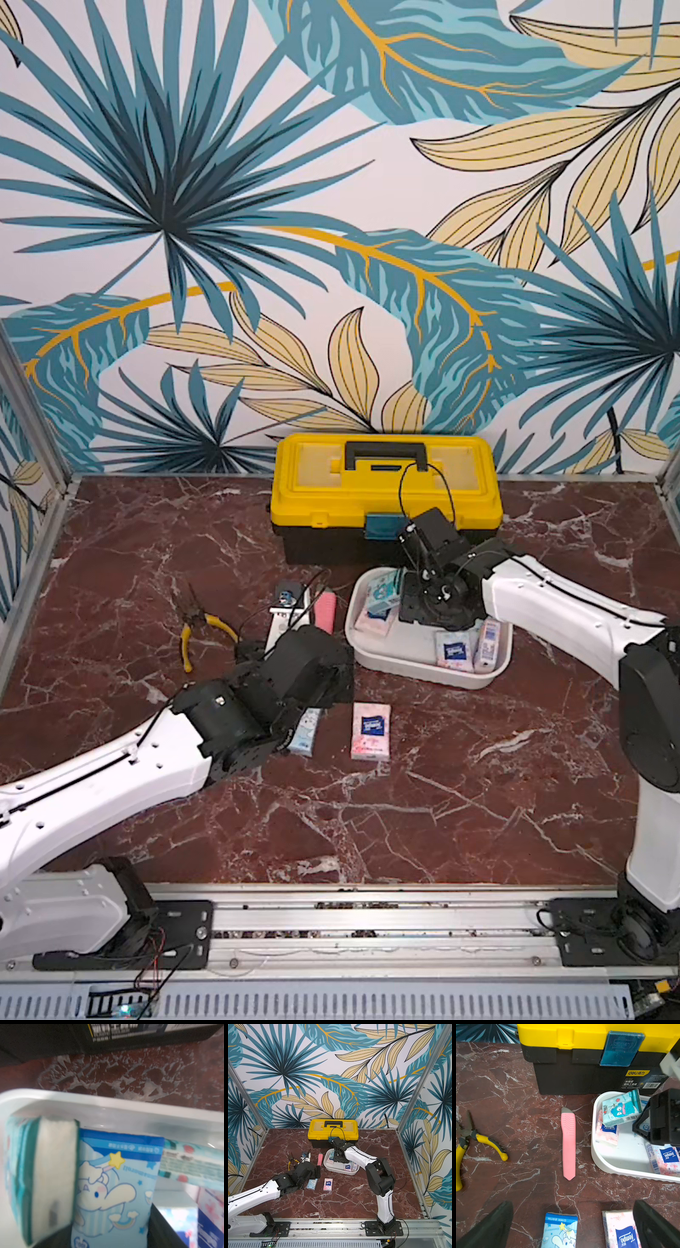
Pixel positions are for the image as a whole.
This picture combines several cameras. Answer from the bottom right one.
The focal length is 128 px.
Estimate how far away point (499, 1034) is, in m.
0.421
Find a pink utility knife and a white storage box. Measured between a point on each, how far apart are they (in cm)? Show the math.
Pink utility knife: pixel (568, 1143), depth: about 27.6 cm
White storage box: pixel (647, 1176), depth: about 20.6 cm
Gap in the image plane: about 13.7 cm
Depth gap = 27.6 - 20.6 = 7.0 cm
Distance = sqrt(gap in the image plane^2 + depth gap^2) = sqrt(13.7^2 + 7.0^2) = 15.4 cm
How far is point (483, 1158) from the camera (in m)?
0.257
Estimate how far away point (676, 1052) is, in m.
0.186
